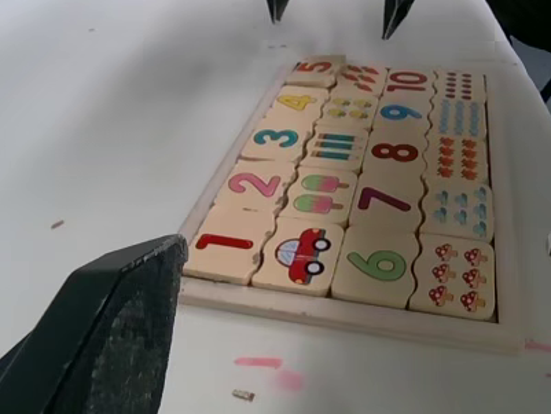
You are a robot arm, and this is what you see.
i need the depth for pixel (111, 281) 0.074 meters.
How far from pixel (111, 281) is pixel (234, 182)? 0.168 meters.
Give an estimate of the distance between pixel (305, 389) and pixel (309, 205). 0.082 meters.
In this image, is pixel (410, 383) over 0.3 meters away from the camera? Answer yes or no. No.
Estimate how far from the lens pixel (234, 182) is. 0.241 meters.
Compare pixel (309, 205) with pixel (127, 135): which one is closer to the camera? Pixel (309, 205).
